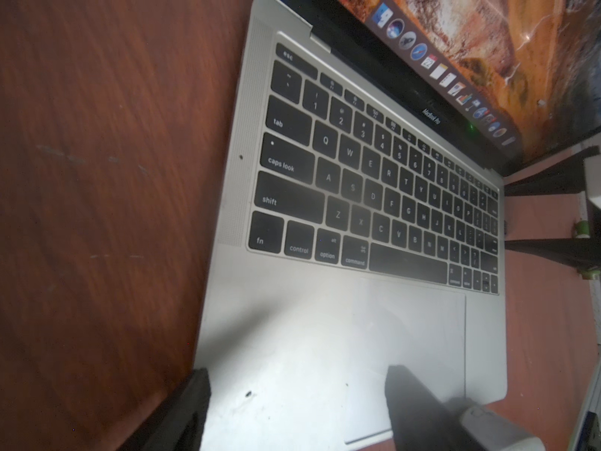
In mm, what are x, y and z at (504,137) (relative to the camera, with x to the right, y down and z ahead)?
(186, -75, 233)

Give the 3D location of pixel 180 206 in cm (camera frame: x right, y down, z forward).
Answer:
(-5.3, -0.7, 11.1)

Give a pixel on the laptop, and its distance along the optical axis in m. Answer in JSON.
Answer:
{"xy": [296, 332], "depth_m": 0.125}

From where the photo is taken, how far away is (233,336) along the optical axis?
10.9 centimetres

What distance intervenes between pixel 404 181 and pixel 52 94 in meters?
0.193

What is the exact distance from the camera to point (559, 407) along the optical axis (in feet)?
1.194

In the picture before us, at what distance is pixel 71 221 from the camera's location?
0.091m

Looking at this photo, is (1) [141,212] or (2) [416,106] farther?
(2) [416,106]

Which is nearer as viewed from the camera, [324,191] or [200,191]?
[200,191]

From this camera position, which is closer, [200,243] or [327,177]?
[200,243]

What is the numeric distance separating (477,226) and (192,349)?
10.47 inches

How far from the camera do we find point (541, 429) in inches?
12.54

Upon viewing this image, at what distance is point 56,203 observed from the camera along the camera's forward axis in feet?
0.294

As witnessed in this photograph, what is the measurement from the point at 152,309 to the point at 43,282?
1.38 inches

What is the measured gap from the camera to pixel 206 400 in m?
0.086

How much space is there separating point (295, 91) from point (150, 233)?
9.8 cm

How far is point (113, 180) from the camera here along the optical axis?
0.099 m

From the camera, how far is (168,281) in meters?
0.106
